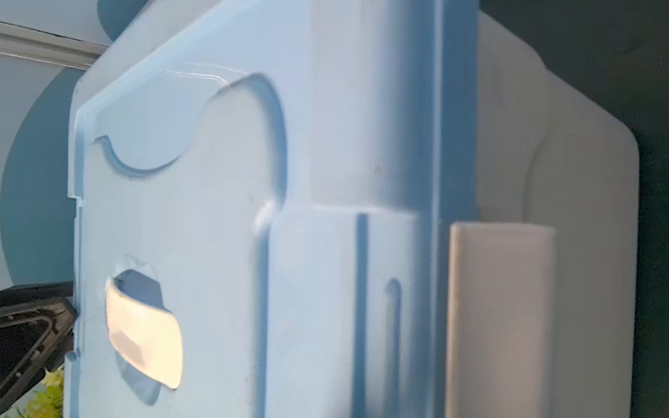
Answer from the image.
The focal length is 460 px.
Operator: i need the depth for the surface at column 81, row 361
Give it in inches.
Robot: 12.5
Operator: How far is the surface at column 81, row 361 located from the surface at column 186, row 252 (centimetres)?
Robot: 20.3
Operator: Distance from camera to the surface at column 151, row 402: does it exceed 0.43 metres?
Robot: No
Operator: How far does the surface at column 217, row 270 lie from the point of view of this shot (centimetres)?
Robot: 14.1
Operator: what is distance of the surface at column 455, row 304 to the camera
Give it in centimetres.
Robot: 7.2
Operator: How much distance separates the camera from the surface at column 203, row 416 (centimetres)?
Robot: 15.0
